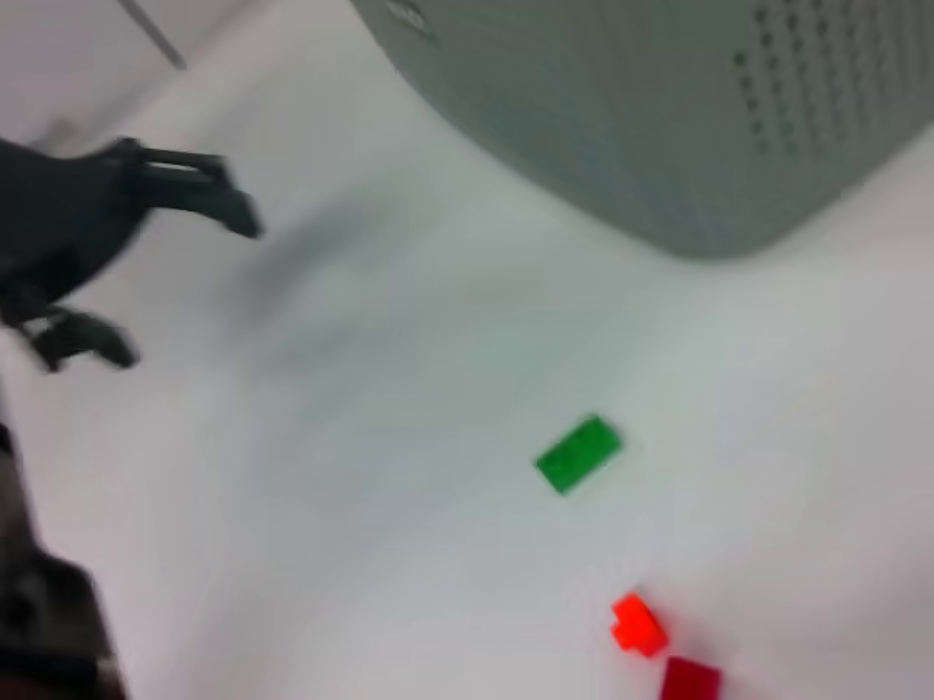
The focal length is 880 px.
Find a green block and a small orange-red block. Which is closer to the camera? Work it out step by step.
Green block: at (580, 452), depth ≈ 35.5 cm
Small orange-red block: at (638, 624), depth ≈ 30.1 cm
Depths: 30.1 < 35.5
Closer to the camera: small orange-red block
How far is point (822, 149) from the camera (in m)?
0.353
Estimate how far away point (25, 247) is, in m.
0.378
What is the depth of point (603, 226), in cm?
41.8
